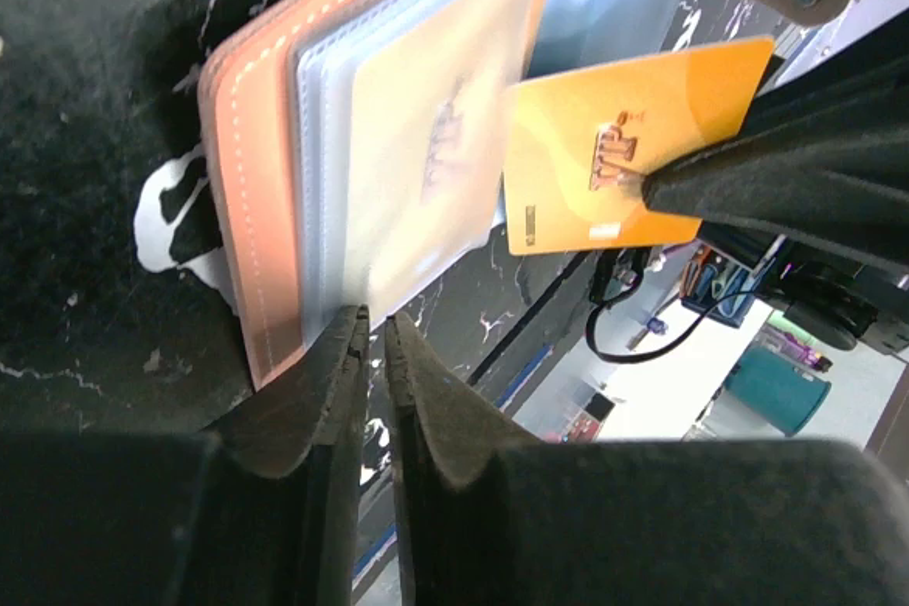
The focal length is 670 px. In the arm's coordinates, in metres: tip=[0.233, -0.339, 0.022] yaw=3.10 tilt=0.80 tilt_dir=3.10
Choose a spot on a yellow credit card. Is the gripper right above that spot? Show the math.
Yellow credit card: at (622, 148)
Where the gripper would land: (341, 295)
Gap right in the image: about 0.066 m
Gap up in the image: about 0.020 m
Image right, in the arm's axes = (cos(yaw), sin(yaw)) = (cos(3.10), sin(3.10)) = (-0.999, 0.042)
Image up, in the arm's axes = (-sin(yaw), cos(yaw)) = (-0.042, -0.999)
Move = gap right * image right + gap up * image up = 0.066 * (-0.999, 0.042) + 0.020 * (-0.042, -0.999) = (-0.067, -0.017) m
Target = tip + move = (0.233, -0.339) + (-0.067, -0.017) = (0.166, -0.356) m
Length of the move = sqrt((-0.067)^2 + (-0.017)^2) = 0.069 m
Lined up (within 0.02 m)? 0.069 >= 0.02, so no
